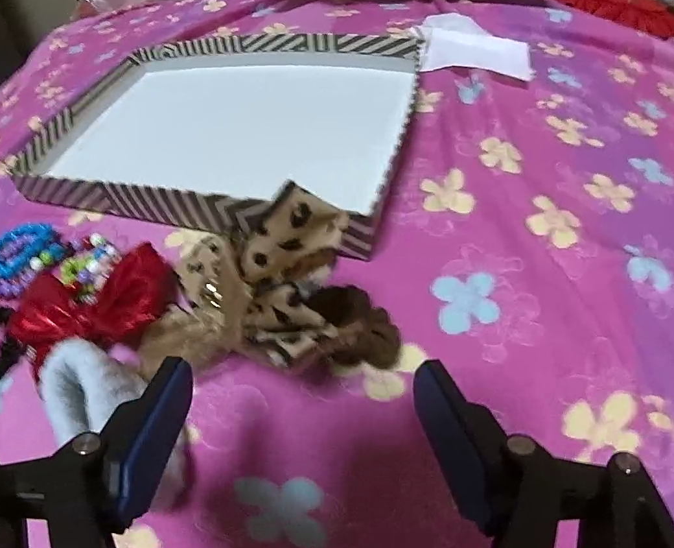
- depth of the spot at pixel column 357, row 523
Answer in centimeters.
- 14.2cm
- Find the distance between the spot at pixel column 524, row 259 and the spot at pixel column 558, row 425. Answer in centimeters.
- 9.5cm
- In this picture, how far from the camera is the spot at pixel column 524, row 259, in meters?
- 0.209m
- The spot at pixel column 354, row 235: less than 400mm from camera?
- yes
